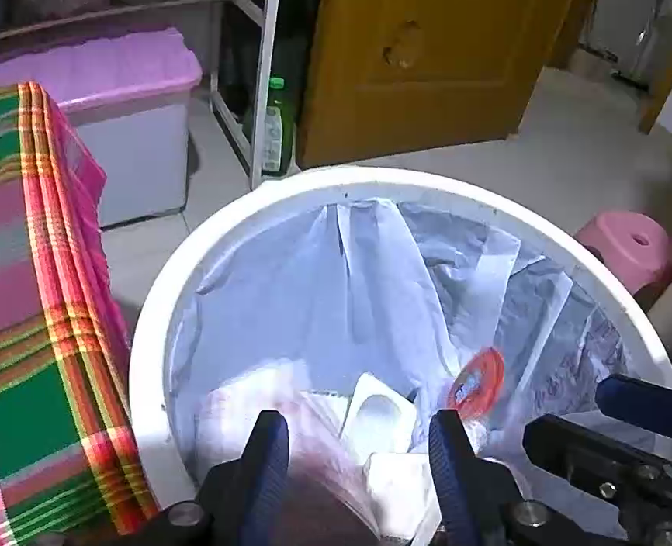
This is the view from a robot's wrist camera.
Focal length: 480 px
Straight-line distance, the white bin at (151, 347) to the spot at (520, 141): one thousand six hundred eight millimetres.
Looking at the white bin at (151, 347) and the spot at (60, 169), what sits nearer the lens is the white bin at (151, 347).
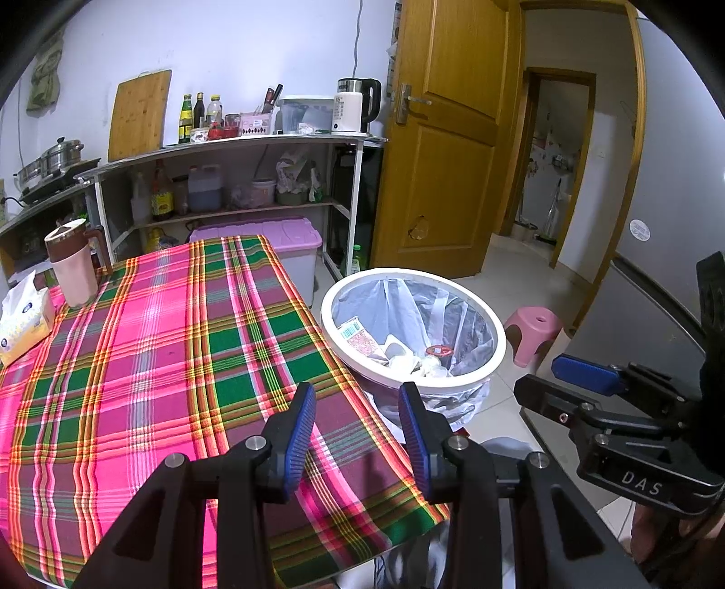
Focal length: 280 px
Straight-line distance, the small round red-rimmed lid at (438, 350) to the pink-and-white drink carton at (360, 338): one hundred sixty-nine millimetres.
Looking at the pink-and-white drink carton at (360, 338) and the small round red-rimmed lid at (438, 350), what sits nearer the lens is the pink-and-white drink carton.
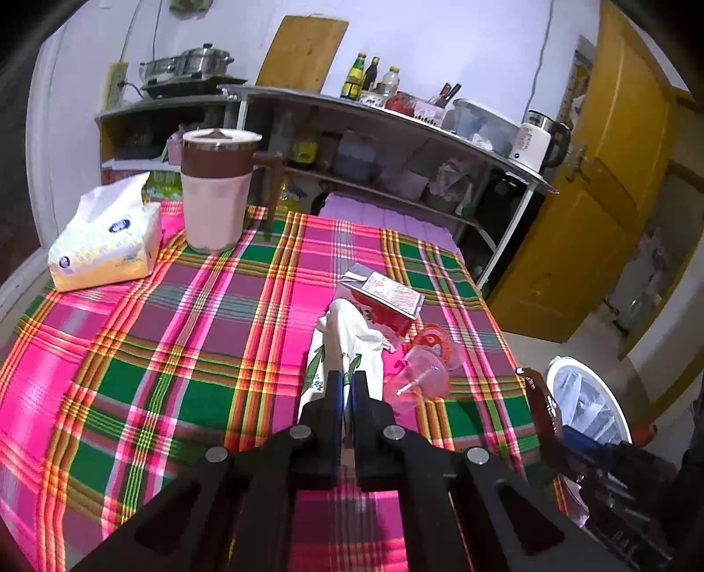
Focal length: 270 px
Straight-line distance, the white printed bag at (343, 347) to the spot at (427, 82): one thousand two hundred ninety-four millimetres.
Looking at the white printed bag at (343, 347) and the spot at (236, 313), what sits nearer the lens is the white printed bag at (343, 347).
